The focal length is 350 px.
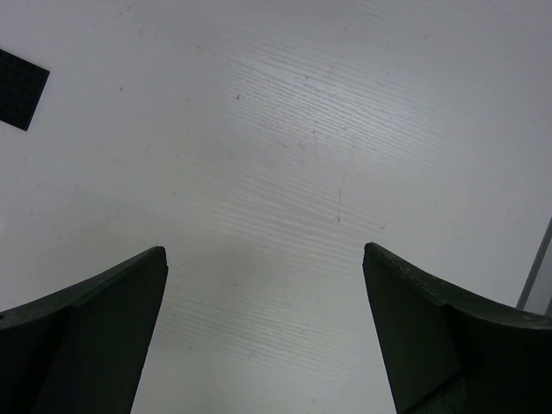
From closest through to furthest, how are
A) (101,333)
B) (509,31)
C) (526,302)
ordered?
(101,333) → (509,31) → (526,302)

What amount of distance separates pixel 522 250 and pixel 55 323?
0.339 meters

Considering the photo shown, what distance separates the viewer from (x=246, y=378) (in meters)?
0.287

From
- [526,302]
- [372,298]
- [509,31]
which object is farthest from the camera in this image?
[526,302]

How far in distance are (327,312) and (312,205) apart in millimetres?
90

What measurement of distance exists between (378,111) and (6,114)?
0.280m

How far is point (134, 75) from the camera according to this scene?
10.14 inches

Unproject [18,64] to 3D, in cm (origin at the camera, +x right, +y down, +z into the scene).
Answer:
(-18.7, -10.3, 25.1)

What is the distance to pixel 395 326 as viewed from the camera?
108mm

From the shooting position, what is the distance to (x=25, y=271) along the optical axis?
266mm

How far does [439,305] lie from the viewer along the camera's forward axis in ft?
0.266

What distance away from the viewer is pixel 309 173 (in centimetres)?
27.4

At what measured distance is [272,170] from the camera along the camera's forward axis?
27.1cm

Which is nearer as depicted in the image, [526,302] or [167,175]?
[167,175]

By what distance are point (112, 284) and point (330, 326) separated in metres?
0.223

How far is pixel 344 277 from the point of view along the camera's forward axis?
28.4cm

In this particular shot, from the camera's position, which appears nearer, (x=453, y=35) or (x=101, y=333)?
(x=101, y=333)

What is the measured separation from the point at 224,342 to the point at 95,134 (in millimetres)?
191

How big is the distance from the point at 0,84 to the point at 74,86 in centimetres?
5.2

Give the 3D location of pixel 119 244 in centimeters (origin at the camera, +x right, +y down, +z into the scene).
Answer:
(-12.1, 2.9, 26.9)

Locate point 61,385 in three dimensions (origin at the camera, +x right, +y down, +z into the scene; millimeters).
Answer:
(-48, 40, 76)

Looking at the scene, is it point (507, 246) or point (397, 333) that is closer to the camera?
point (397, 333)

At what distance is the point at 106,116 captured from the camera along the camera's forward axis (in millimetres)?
259
